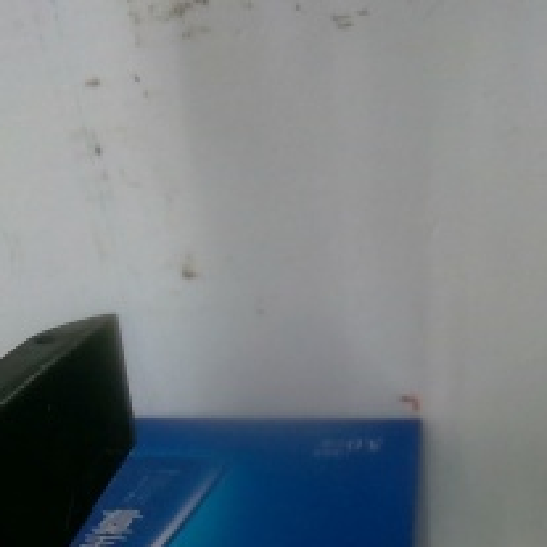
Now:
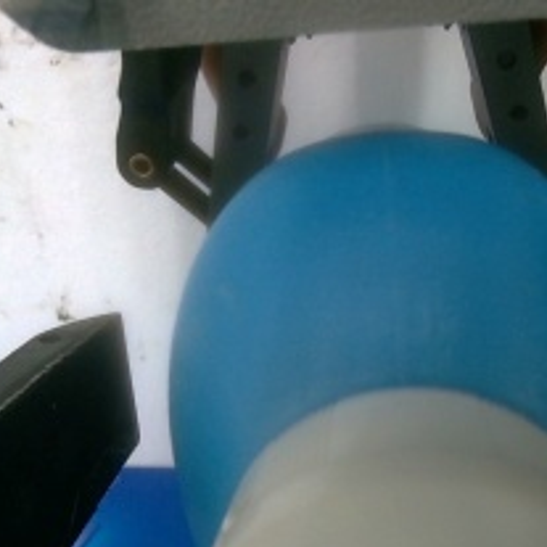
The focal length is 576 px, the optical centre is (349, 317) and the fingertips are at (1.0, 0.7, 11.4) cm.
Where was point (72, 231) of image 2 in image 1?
[196, 194]
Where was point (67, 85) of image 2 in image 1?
[197, 55]
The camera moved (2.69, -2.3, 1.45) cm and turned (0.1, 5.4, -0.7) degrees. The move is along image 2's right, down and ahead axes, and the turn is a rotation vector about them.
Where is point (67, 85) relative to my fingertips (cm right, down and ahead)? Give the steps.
Match in image 1: (197, 55)
Lens distortion: small
With the camera's turn undone = (197, 55) rotated by (-0.1, -5.4, 0.7) degrees = (141, 46)
Disparity in x = 141 - 67 = 74 px
Pixels from centre = 141 - 349 = -208 px
Depth = (focal length * move right - pixels from centre * move ahead) / disparity = (576 * 2.69 - (-208) * 1.45) / 74 = (1549.44 - (-301.6)) / 74 = 1851.04 / 74 = 25.0 cm
Right of the camera: about -12.4 cm
Down from the camera: about -10.2 cm
From the fingertips = (right, down, depth) - fingertips = (-12.4, -10.2, 25.0) - (1.0, 0.7, 11.4) = (-13.4, -10.9, 13.6) cm
Would the fingertips close on that exact spot? no
